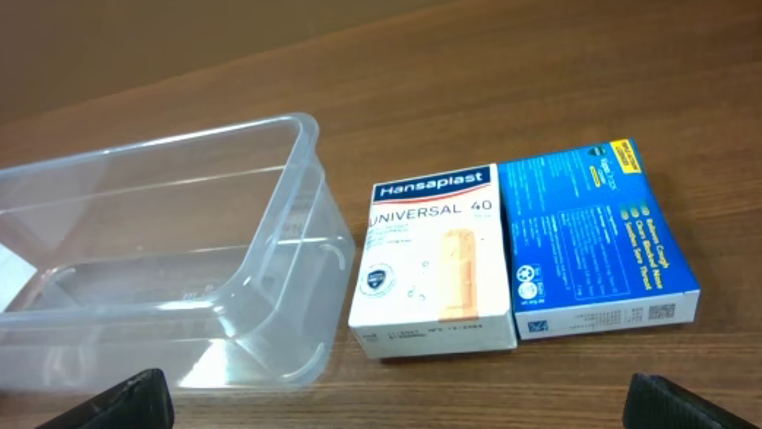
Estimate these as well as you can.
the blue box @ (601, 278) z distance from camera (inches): 8.7
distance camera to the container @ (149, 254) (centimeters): 38.3
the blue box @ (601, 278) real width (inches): 3.0
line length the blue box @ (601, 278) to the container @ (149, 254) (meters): 0.342
